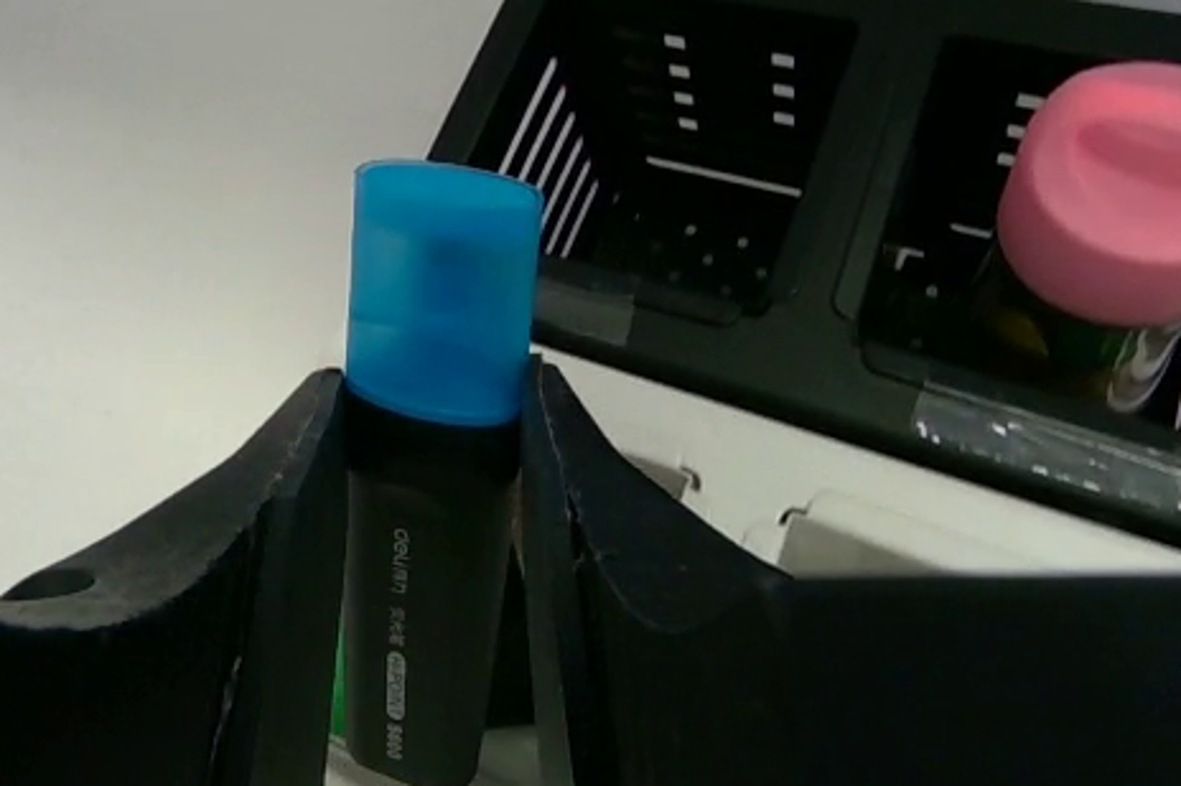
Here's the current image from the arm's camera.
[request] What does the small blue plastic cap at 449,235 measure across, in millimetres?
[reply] 24mm.
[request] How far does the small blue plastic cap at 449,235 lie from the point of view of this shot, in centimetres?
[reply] 12cm.
